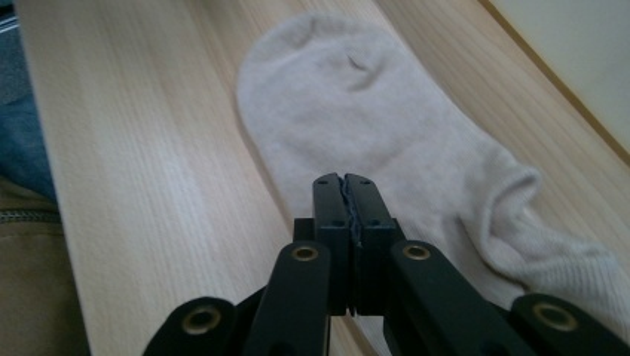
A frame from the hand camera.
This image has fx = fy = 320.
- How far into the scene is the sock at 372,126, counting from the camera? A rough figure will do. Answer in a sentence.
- The sock at 372,126 sits 14cm from the camera.
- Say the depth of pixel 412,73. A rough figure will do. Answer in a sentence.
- The z-distance from the camera to pixel 412,73 is 15cm.
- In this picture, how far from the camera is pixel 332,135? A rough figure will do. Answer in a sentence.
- Pixel 332,135 is at a depth of 14cm.
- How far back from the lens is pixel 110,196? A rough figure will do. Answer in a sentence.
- Pixel 110,196 lies at roughly 13cm from the camera.
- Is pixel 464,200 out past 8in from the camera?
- No
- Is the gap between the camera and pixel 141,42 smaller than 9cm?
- No
